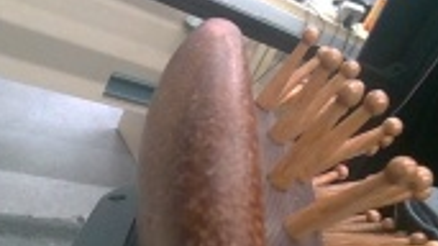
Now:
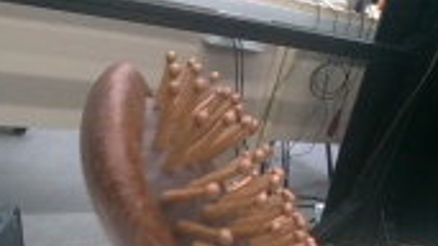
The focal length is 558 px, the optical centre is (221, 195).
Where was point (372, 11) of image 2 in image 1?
[359, 29]
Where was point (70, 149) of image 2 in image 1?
[21, 104]
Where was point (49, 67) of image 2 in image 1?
[17, 14]
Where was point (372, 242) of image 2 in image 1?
out of view
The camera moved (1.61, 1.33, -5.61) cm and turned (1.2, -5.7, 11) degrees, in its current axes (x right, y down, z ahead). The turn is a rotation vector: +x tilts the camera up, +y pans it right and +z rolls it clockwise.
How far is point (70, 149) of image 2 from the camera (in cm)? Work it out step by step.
Same point in image 1: (21, 104)
Lens distortion: small
Without the rotation = (21, 104) rotated by (-1.2, 5.7, -11) degrees = (70, 152)
Shift in y = 152 - 149 = 3 px, too small to triangulate
Depth by eye ≈ 202.7 cm
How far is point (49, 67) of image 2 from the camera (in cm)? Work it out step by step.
Same point in image 1: (17, 14)
Lens distortion: small
Without the rotation = (17, 14) rotated by (-1.2, 5.7, -11) degrees = (50, 68)
Shift in x = 50 - 49 = 1 px, too small to triangulate
Depth by eye ≈ 130.1 cm
